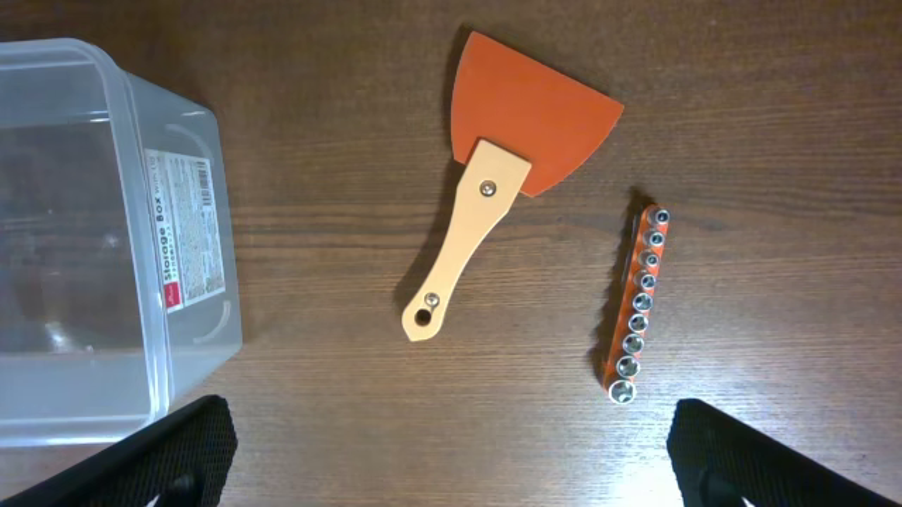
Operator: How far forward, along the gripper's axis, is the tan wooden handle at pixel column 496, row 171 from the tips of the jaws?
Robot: Roughly 19.4 cm.
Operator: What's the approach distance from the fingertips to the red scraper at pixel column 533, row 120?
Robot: Roughly 20.5 cm.
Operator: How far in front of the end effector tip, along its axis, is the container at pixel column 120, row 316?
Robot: Roughly 19.8 cm.
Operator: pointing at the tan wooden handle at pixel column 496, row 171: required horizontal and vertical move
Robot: Right: 2.8 cm, up: 0.2 cm.
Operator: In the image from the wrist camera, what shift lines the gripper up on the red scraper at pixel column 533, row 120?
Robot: Right: 4.9 cm, up: 3.0 cm.
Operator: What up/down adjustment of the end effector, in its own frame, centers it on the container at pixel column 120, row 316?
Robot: Down: 10.2 cm.
